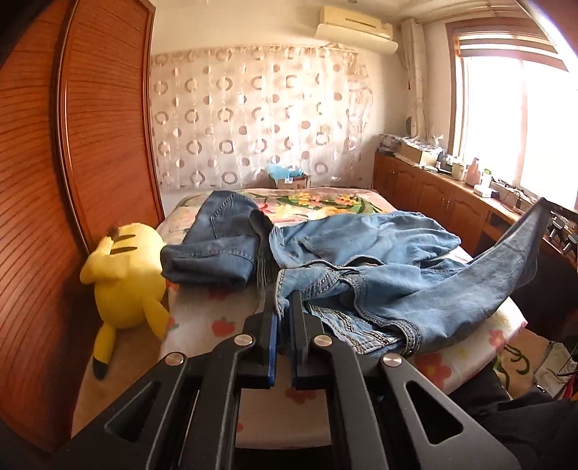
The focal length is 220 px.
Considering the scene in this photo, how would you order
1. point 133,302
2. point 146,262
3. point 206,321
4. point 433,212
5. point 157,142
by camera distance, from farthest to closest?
point 157,142, point 433,212, point 146,262, point 133,302, point 206,321

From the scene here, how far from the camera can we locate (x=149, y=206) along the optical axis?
43.03 inches

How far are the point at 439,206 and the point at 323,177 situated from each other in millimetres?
1241

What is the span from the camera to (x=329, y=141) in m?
2.110

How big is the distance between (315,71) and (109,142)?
1.981 metres

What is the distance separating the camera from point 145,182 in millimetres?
1033

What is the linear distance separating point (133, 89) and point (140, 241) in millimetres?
842

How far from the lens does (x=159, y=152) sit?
1.873 metres

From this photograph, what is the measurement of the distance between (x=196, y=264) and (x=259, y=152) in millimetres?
2005

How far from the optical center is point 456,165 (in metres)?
1.454

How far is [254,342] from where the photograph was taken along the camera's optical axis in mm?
78

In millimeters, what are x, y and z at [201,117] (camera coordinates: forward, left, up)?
(1793, 789, 1202)

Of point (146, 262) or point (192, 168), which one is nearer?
point (146, 262)

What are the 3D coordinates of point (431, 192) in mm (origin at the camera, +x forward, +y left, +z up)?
(1542, -1230, 418)

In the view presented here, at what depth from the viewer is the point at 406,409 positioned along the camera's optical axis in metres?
0.043

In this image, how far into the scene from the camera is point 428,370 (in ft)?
0.689

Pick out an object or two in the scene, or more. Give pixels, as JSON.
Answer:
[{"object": "light-blue denim pants", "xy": [379, 275]}]

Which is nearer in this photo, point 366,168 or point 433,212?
point 433,212
